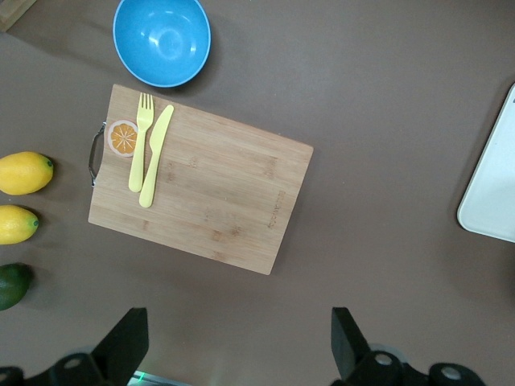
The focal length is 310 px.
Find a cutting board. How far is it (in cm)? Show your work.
Location: (231, 176)
Opposite edges: (103, 153), (291, 210)
Span in pixels = √((291 - 103)² + (210 - 153)²) = 196 px
True span ≈ 32.3 cm
Depth = focal length × true span / span in pixels = 310 × 32.3 / 196 = 51.1 cm
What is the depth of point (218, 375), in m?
0.62
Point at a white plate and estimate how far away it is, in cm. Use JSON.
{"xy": [487, 208], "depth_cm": 53.4}
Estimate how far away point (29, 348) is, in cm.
61.4
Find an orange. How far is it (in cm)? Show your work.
Location: (122, 133)
Opposite edges: (118, 154), (124, 120)
Span in pixels = √((124 - 118)² + (154 - 120)²) = 35 px
True span ≈ 5.7 cm
Depth = focal length × true span / span in pixels = 310 × 5.7 / 35 = 50.5 cm
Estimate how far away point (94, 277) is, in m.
0.57
